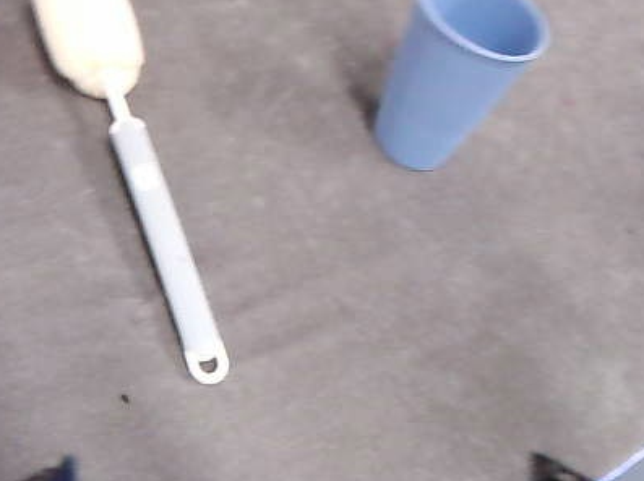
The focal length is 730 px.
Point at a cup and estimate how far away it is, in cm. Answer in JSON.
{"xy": [437, 81], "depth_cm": 44.0}
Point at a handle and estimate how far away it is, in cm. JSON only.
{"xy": [158, 217], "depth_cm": 39.1}
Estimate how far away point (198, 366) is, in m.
0.367
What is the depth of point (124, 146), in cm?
40.5
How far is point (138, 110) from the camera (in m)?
0.447
